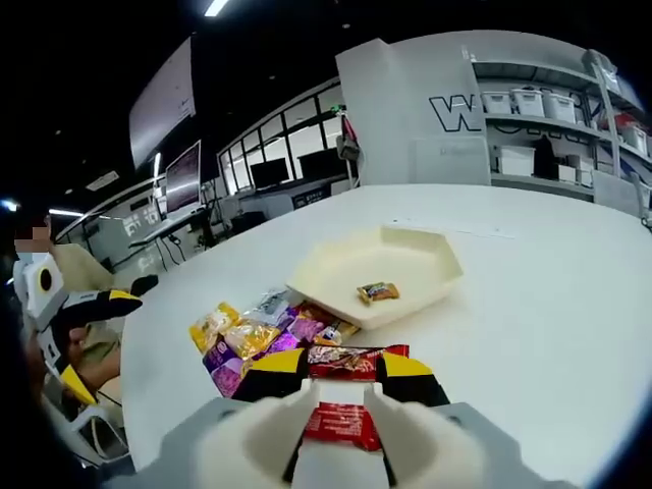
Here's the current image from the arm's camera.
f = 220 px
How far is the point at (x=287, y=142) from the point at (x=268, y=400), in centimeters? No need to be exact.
Roughly 468 cm in a straight line.

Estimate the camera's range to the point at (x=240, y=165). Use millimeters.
That's 4773 mm.

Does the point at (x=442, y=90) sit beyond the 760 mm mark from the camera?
Yes

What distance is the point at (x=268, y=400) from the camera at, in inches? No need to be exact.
The depth is 2 in.

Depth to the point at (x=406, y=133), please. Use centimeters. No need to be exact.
Maybe 217 cm.

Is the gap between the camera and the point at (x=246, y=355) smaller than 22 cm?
Yes

